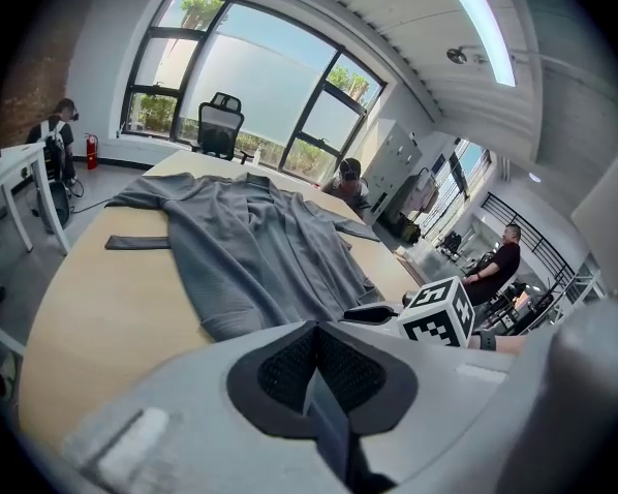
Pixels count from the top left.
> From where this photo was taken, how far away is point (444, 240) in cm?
488 centimeters
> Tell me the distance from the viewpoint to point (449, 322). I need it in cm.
12 centimeters
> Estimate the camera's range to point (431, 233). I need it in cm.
481 centimeters
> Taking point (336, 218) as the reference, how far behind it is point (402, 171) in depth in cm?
142 centimeters
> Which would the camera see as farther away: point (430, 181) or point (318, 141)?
point (430, 181)
